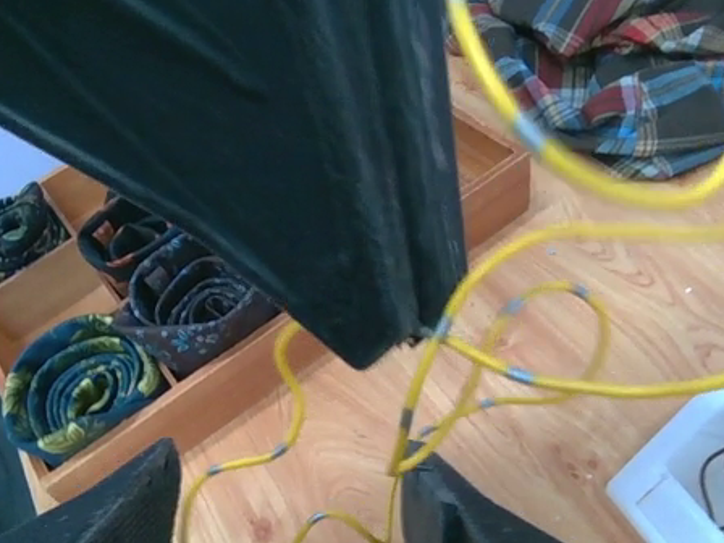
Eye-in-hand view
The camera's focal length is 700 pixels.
<question>How far should you strafe to line up with the wooden tray at pixel 57,290?</question>
<answer>7.2 inches left</answer>
<question>What's the forward offset of the wooden tray at pixel 57,290 from the fingertips along the tool axis?</question>
<answer>11.0 inches</answer>
